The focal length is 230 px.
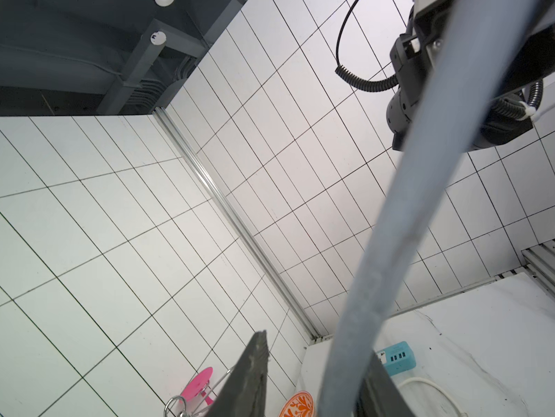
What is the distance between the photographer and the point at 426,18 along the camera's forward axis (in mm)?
141

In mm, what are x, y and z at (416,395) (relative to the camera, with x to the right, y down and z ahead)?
(293, 367, 459)

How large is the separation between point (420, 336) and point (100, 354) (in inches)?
26.90

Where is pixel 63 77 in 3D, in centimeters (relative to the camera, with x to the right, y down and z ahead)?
(-141.0, -81.9, 174.2)

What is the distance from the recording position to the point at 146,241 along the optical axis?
0.589 m

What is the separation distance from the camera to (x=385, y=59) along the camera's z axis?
1.734ft

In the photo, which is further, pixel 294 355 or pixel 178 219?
pixel 294 355

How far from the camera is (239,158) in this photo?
0.743m

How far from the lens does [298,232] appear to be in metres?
0.758

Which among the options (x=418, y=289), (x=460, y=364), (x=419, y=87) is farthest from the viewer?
(x=418, y=289)

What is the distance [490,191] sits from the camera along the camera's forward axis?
0.537 m

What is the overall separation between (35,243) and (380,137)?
0.736 meters

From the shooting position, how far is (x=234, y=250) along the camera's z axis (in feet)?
2.537

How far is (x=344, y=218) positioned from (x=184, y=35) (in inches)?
79.90

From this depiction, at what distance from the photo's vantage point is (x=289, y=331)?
791 millimetres

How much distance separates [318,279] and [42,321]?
641mm

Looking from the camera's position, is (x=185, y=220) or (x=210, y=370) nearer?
(x=210, y=370)

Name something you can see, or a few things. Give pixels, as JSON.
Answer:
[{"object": "cord", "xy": [390, 235]}]
